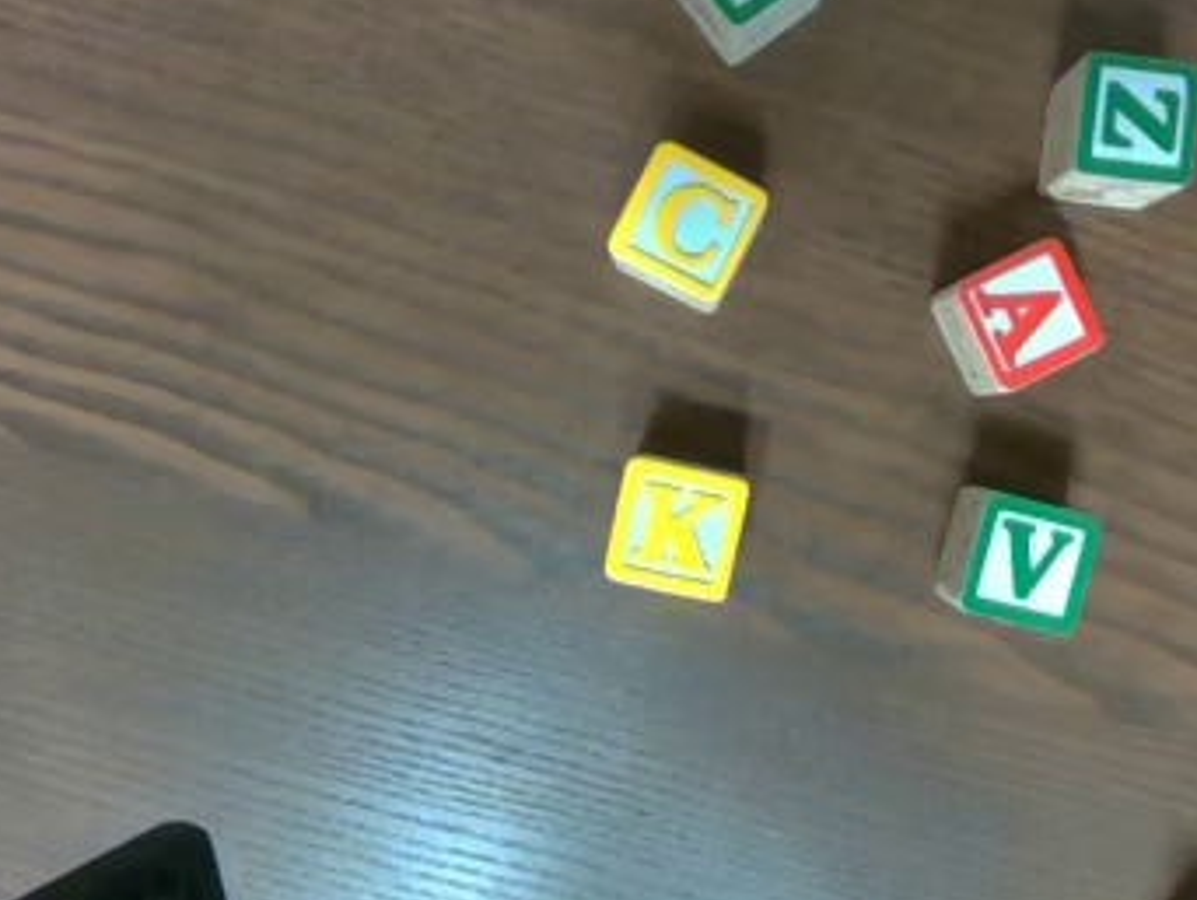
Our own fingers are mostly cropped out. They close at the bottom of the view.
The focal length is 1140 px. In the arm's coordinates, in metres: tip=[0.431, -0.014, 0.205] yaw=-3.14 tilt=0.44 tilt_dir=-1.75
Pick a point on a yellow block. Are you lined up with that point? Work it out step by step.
Yellow block: at (680, 506)
Going straight down, the gripper lands at: (691, 595)
Offset right in the picture ≈ -0.004 m
Offset up in the picture ≈ 0.025 m
Picture right, in the arm's axes = (cos(yaw), sin(yaw)) = (cos(-3.14), sin(-3.14)) = (-1.000, -0.002)
Picture up, in the arm's axes = (-sin(yaw), cos(yaw)) = (0.002, -1.000)
Move = offset right × picture right + offset up × picture up = -0.004 × (-1.000, -0.002) + 0.025 × (0.002, -1.000) = (0.004, -0.025) m
Goal = tip + move = (0.431, -0.014) + (0.004, -0.025) = (0.435, -0.039) m
Distance to move = √(0.004² + (-0.025)²) = 0.025 m
Lined up (within 0.02 m)? 0.025 ≥ 0.02, so no
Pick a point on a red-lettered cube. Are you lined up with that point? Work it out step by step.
Red-lettered cube: at (1016, 316)
Going straight down, the gripper lands at: (691, 595)
Offset right in the picture ≈ 0.076 m
Offset up in the picture ≈ 0.072 m
Picture right, in the arm's axes = (cos(yaw), sin(yaw)) = (cos(-3.14), sin(-3.14)) = (-1.000, -0.002)
Picture up, in the arm's axes = (-sin(yaw), cos(yaw)) = (0.002, -1.000)
Move = offset right × picture right + offset up × picture up = 0.076 × (-1.000, -0.002) + 0.072 × (0.002, -1.000) = (-0.076, -0.072) m
Goal = tip + move = (0.431, -0.014) + (-0.076, -0.072) = (0.355, -0.086) m
Distance to move = √((-0.076)² + (-0.072)²) = 0.105 m
Lined up (within 0.02 m)? 0.105 ≥ 0.02, so no
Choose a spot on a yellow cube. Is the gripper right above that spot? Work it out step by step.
Yellow cube: at (691, 222)
Going straight down, the gripper lands at: (691, 595)
Offset right in the picture ≈ -0.002 m
Offset up in the picture ≈ 0.093 m
Picture right, in the arm's axes = (cos(yaw), sin(yaw)) = (cos(-3.14), sin(-3.14)) = (-1.000, -0.002)
Picture up, in the arm's axes = (-sin(yaw), cos(yaw)) = (0.002, -1.000)
Move = offset right × picture right + offset up × picture up = -0.002 × (-1.000, -0.002) + 0.093 × (0.002, -1.000) = (0.002, -0.093) m
Goal = tip + move = (0.431, -0.014) + (0.002, -0.093) = (0.433, -0.107) m
Distance to move = √(0.002² + (-0.093)²) = 0.093 m
Lined up (within 0.02 m)? 0.093 ≥ 0.02, so no
